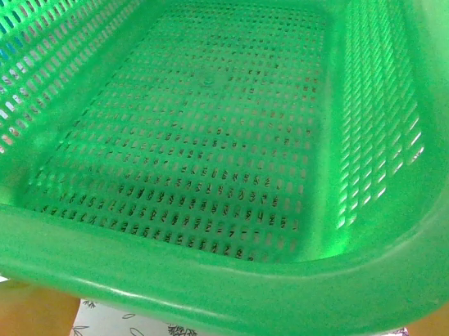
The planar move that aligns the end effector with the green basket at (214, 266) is 0.005 m left and 0.021 m up.
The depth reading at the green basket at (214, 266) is 0.069 m.
